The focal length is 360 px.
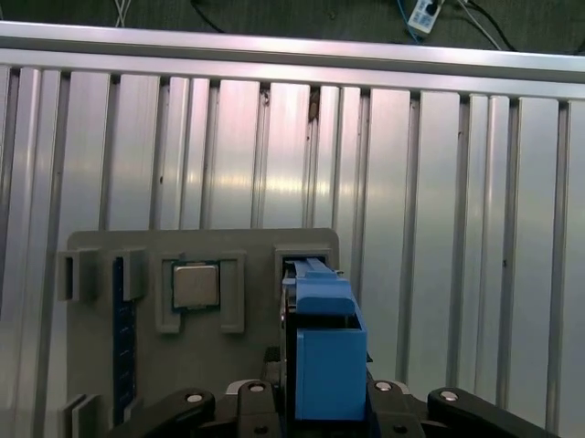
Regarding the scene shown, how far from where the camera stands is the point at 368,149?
286 mm

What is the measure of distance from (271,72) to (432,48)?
131 millimetres

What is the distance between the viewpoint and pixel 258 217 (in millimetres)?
286

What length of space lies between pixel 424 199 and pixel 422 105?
7.5 cm

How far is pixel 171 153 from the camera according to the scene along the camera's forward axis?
287mm

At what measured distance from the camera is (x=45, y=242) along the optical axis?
284 mm

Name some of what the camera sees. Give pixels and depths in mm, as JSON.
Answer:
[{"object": "holder", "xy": [248, 241], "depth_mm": 275}, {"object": "disk", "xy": [324, 338], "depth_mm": 113}, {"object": "blue memory stick", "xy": [120, 311], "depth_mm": 253}, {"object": "silver processor chip", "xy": [196, 286], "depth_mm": 266}]

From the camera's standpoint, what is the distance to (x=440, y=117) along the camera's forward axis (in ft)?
0.947

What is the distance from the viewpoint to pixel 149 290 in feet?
0.891

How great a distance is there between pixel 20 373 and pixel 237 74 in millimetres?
290

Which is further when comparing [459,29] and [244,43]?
[459,29]

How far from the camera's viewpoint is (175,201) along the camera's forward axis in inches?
11.24

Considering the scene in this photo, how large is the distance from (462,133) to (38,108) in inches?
13.46

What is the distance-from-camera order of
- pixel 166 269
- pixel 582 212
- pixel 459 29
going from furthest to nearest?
1. pixel 459 29
2. pixel 582 212
3. pixel 166 269

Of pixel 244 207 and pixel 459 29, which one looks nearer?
pixel 244 207

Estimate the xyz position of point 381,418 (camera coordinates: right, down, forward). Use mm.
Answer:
(24, 51, 94)

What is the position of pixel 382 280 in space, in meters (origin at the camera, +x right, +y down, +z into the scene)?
(0.072, 0.045, 0.284)

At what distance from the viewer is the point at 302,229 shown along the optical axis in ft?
0.909
